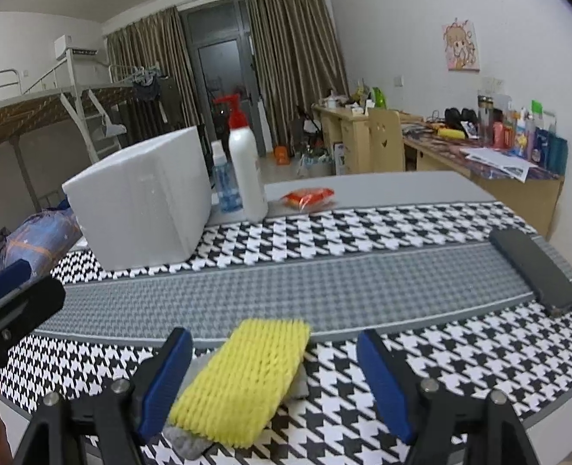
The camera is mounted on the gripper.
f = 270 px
Checking: how far is the surface at (107, 356) from my camera right now in cm?
Answer: The surface at (107, 356) appears at a camera distance of 21 cm.
Range to the surface at (490, 338) in cm?
Answer: Relative to the camera, the surface at (490, 338) sits at a depth of 17 cm.
From where this photo was taken, how far away is the surface at (123, 332) in cm?
Answer: Along the camera's viewing axis, the surface at (123, 332) is 24 cm out.
Of the surface at (156, 417) and the surface at (285, 34), which lies nearer to the camera?
Answer: Out of the surface at (156, 417) and the surface at (285, 34), closest to the camera is the surface at (156, 417).
In three-dimensional space, how far apart are the surface at (490, 338) and the surface at (123, 332) in cm?
Answer: The estimated distance from the surface at (123, 332) to the surface at (490, 338) is 38 cm.
